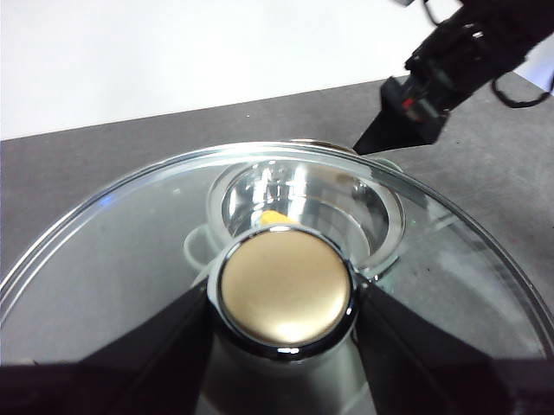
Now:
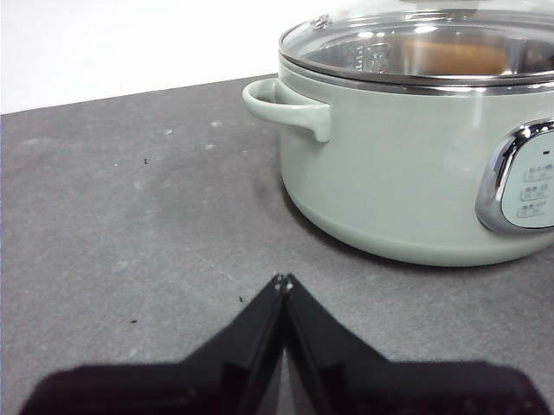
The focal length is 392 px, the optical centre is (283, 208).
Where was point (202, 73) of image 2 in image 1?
[136, 111]
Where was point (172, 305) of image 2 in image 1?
hidden
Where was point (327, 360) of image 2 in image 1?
on the gripper
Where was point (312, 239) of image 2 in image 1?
hidden
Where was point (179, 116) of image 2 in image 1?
[121, 169]
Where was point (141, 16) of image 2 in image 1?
[79, 70]
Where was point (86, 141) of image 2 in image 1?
[43, 200]
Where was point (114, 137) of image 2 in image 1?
[68, 197]
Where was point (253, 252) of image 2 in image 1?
hidden
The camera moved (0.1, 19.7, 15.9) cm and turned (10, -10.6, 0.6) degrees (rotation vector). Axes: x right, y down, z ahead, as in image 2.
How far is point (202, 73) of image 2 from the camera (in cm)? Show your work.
Same point in image 1: (136, 111)
Lens distortion: small
Without the rotation = (136, 111) rotated by (-10, 10.6, -0.6) degrees = (216, 185)
Shift in y = 185 - 73 = 112 px
Pixels from centre = 185 - 208 = -23 px
Depth = (focal length * move down - pixels from centre * move ahead) / shift = (392 * 19.7 - (-23) * 15.9) / 112 = (7722.4 - (-365.7)) / 112 = 8088.1 / 112 = 72.2 cm
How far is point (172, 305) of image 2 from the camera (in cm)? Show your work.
Same point in image 1: hidden, so can't triangulate
Depth ~ 27.6 cm
